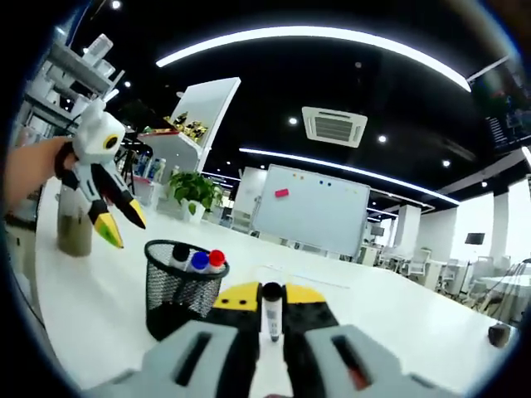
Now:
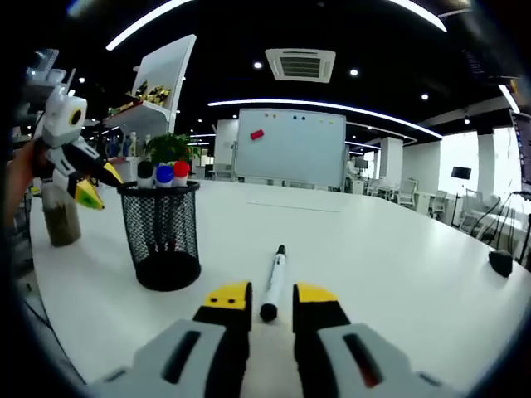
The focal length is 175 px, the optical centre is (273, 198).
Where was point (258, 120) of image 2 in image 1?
[285, 179]
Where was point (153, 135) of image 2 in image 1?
[182, 169]
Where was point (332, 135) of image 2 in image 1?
[354, 205]
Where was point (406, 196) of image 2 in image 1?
[418, 266]
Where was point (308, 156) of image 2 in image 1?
[327, 222]
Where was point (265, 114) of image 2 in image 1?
[293, 174]
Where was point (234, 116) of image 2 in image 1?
[262, 166]
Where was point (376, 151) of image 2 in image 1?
[393, 218]
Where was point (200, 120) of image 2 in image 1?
[228, 162]
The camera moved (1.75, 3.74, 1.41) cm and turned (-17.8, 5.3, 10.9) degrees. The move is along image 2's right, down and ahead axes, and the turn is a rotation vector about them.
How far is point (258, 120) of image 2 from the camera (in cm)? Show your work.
Same point in image 1: (285, 179)
Lens distortion: too large to triangulate
Depth by eye ~ 134.1 cm
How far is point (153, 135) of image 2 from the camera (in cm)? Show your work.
Same point in image 1: (182, 169)
Lens distortion: too large to triangulate
Depth by eye ~ 105.9 cm
